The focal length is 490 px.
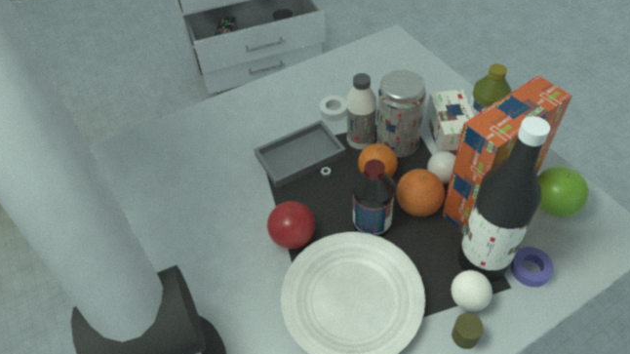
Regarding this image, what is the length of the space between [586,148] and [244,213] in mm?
1496

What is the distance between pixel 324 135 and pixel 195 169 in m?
0.251

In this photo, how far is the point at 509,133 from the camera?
0.631 meters

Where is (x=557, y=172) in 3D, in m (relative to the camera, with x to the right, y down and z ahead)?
(0.390, -0.008, 0.767)

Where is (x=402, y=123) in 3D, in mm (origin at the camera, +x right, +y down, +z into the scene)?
(150, -92, 829)

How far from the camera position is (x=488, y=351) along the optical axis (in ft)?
2.219

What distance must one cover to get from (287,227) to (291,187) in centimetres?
14.1

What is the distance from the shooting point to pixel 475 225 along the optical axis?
66.3cm

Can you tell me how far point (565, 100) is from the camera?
664mm

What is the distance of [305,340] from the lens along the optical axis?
68.4 centimetres

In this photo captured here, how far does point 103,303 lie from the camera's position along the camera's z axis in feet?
1.594

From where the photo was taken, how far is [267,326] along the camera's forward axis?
722 millimetres

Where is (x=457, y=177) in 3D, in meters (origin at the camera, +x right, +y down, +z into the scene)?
(0.215, 0.001, 0.726)

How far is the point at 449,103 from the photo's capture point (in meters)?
0.890

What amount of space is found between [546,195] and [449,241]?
0.171 m

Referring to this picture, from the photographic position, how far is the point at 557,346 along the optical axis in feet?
4.453
